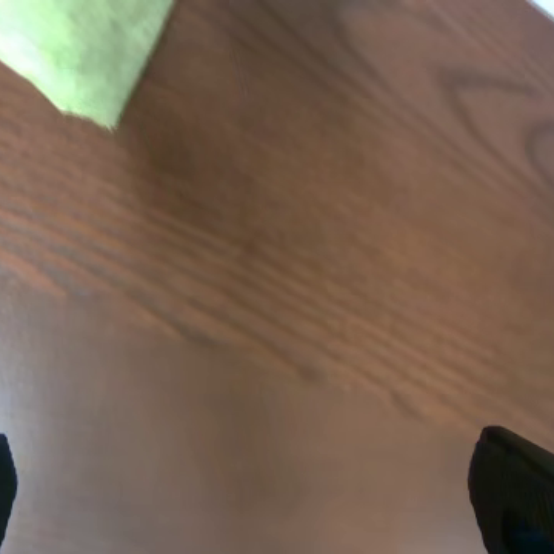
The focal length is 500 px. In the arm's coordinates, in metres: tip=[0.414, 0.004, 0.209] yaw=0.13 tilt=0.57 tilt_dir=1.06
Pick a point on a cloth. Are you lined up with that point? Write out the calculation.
Cloth: pixel (73, 43)
Spot straight below the gripper: (100, 330)
Error right in the image ≈ -0.018 m
Error up in the image ≈ 0.169 m
Image right, in the arm's axes = (cos(yaw), sin(yaw)) = (cos(0.13), sin(0.13)) = (0.992, 0.130)
Image up, in the arm's axes = (-sin(yaw), cos(yaw)) = (-0.130, 0.992)
Move = error right × image right + error up × image up = -0.018 × (0.992, 0.130) + 0.169 × (-0.130, 0.992) = (-0.040, 0.165) m
Goal = tip + move = (0.414, 0.004) + (-0.040, 0.165) = (0.374, 0.169) m
Length of the move = √((-0.040)² + 0.165²) = 0.170 m
Lined up (within 0.02 m)? 0.170 ≥ 0.02, so no
